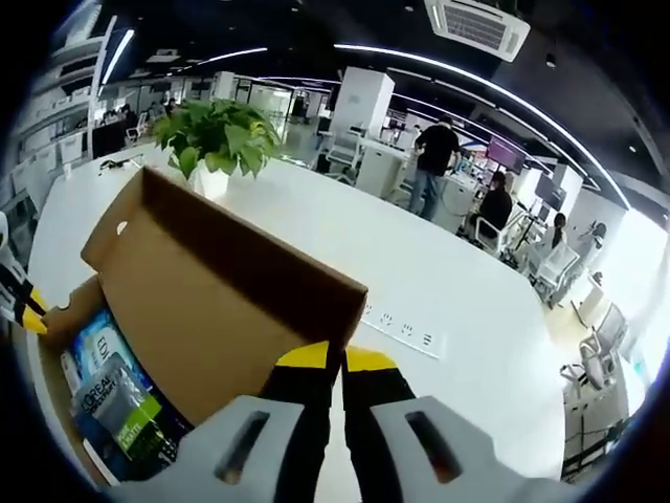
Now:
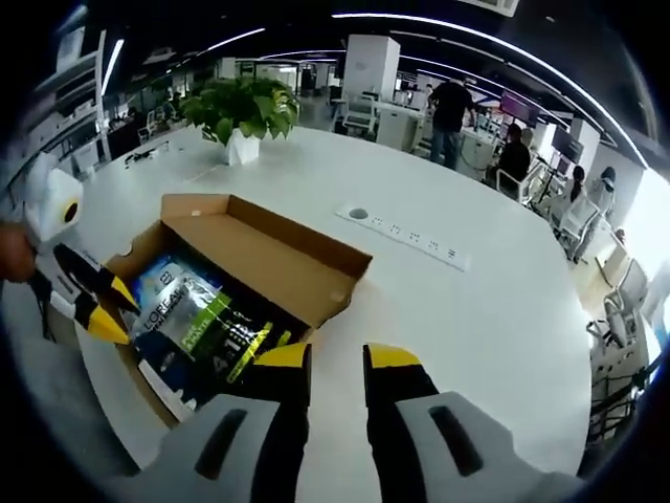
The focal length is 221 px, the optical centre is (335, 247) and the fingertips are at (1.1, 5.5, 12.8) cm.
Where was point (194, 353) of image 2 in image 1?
[130, 453]
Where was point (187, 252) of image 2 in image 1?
[115, 323]
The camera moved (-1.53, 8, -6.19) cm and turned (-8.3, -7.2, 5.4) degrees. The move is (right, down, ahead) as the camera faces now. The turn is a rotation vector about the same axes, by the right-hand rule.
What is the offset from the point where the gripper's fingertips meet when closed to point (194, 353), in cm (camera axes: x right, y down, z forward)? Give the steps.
Match in image 1: (130, 453)
Lens distortion: too large to triangulate
Estimated depth ≈ 15.7 cm
Right of the camera ≈ -13.1 cm
Down from the camera ≈ 9.9 cm
From the fingertips = (right, down, depth) - fingertips = (-13.1, 9.9, 15.7) - (1.1, 5.5, 12.8) = (-14.2, 4.4, 2.9) cm
If I closed now, would that point be between the fingertips? no
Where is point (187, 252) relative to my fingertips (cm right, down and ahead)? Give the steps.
Match in image 1: (115, 323)
Lens distortion: too large to triangulate
Estimated depth ≈ 26.4 cm
Right of the camera ≈ -21.0 cm
Down from the camera ≈ 0.6 cm
From the fingertips = (right, down, depth) - fingertips = (-21.0, 0.6, 26.4) - (1.1, 5.5, 12.8) = (-22.1, -4.9, 13.6) cm
If I closed now, would that point be between the fingertips? no
